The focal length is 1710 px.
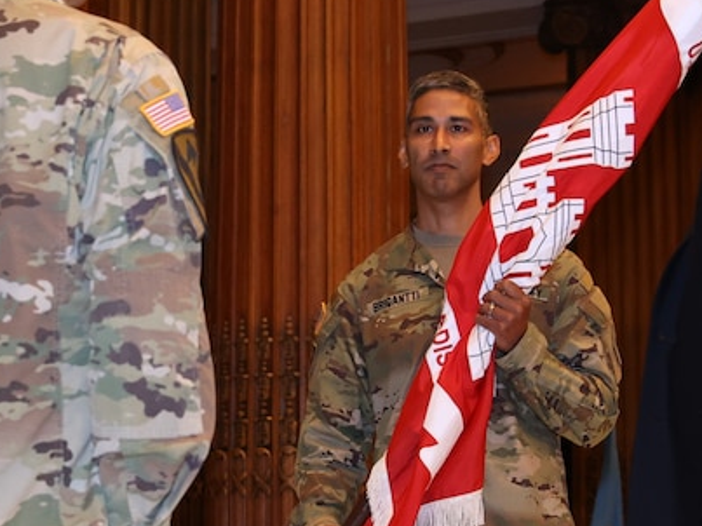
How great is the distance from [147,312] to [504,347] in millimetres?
1282

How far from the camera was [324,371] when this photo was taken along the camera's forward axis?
338cm

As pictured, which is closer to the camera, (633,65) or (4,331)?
(4,331)

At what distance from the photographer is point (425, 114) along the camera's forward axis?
3.36 metres

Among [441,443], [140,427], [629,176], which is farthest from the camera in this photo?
[629,176]

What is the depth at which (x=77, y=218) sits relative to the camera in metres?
1.87

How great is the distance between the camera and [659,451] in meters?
2.27

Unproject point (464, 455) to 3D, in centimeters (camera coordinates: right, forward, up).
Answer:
(20, 303, -34)

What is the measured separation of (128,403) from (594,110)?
1.43m

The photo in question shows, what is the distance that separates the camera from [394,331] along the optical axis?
3330 mm

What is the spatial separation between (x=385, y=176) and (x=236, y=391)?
0.72m

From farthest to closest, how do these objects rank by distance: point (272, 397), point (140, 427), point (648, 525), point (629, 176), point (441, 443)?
point (629, 176) > point (272, 397) > point (441, 443) > point (648, 525) > point (140, 427)

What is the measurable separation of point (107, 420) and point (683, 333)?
84cm

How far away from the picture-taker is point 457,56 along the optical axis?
34.9ft

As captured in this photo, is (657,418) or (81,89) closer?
(81,89)

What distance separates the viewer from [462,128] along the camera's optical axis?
336cm

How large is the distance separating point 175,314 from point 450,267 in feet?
4.96

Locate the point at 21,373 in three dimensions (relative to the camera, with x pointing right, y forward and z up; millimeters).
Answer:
(-357, 1831, -120)

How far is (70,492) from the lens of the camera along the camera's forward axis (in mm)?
1824

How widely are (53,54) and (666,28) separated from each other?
54.9 inches

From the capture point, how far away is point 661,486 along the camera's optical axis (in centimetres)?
226

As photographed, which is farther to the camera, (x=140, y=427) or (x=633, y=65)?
(x=633, y=65)

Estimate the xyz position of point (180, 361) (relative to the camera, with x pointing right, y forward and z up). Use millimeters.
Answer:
(-185, 1841, -107)
